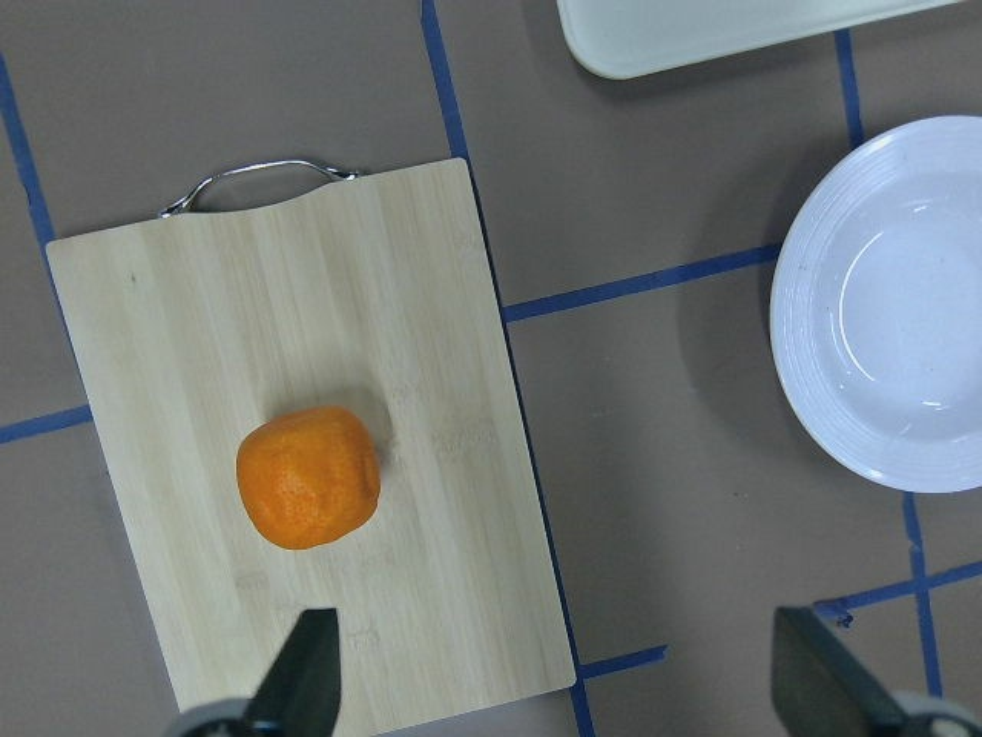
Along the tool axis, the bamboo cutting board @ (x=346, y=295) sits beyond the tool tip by 264 millimetres.
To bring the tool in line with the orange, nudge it left.
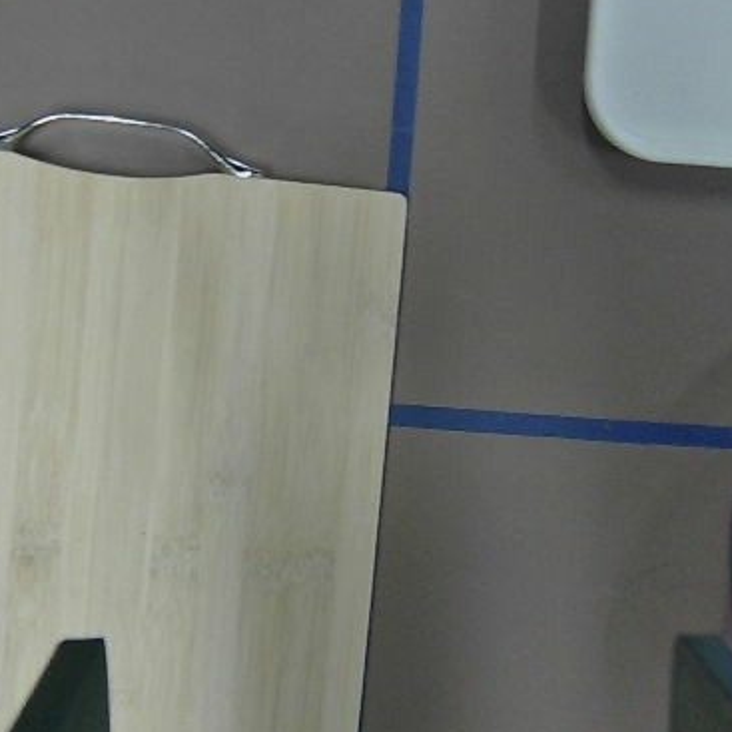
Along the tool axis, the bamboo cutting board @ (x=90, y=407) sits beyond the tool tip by 221 millimetres.
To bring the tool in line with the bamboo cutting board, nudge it left.
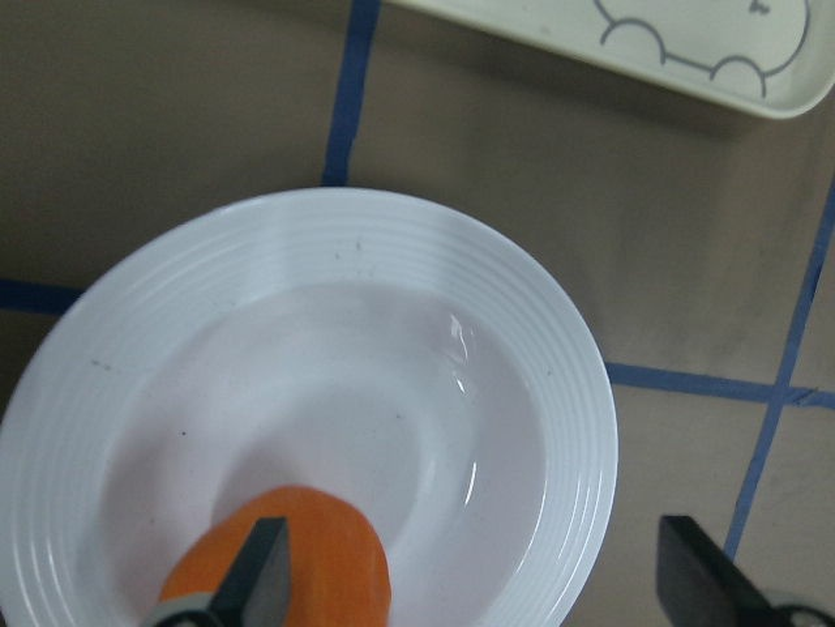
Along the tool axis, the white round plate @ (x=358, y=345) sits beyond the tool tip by 71 millimetres.
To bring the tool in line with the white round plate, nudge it left.
